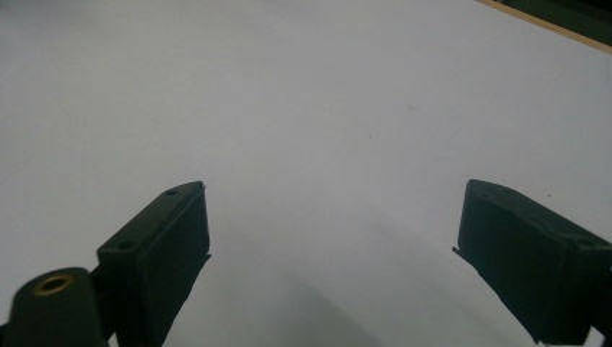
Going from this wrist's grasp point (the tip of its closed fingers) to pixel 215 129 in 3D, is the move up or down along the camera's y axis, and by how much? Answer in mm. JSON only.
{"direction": "up", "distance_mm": 33}

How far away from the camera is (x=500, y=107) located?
9.50 inches

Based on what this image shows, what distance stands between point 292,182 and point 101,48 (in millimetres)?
178

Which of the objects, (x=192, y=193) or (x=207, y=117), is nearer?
(x=192, y=193)

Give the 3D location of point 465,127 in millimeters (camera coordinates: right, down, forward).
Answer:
(113, -32, 221)

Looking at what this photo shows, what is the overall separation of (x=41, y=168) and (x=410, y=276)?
19.1 centimetres

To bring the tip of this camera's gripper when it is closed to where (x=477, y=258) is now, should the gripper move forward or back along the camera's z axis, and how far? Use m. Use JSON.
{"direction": "back", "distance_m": 0.027}

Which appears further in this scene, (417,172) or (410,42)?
(410,42)

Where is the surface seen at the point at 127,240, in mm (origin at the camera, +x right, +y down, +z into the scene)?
(-37, 14, 64)

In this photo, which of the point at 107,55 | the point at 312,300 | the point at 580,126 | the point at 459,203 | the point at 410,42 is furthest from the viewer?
the point at 410,42

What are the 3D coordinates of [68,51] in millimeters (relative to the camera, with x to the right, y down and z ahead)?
(-166, -85, 218)

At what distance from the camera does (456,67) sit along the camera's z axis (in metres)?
0.270

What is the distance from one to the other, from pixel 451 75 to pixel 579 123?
103mm

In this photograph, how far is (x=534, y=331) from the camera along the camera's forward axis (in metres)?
0.069

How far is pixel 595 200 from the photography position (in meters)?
0.194

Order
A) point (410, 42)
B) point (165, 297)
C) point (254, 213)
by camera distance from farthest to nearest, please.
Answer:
point (410, 42) → point (254, 213) → point (165, 297)

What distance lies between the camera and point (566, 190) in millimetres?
196

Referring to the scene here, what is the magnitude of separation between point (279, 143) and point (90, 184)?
10.0 cm

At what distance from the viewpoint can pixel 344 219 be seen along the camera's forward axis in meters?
0.162

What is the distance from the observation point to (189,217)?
0.081 m

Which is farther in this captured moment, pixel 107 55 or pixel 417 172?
pixel 107 55

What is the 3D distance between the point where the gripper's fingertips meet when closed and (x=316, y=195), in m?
0.056

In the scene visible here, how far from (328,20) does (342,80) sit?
9.3 cm

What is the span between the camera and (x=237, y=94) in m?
0.212

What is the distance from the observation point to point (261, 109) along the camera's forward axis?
20.6cm

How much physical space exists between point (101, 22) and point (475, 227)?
0.295 m

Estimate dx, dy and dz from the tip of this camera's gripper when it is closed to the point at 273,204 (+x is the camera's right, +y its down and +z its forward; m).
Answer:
(-0.025, 0.010, 0.049)
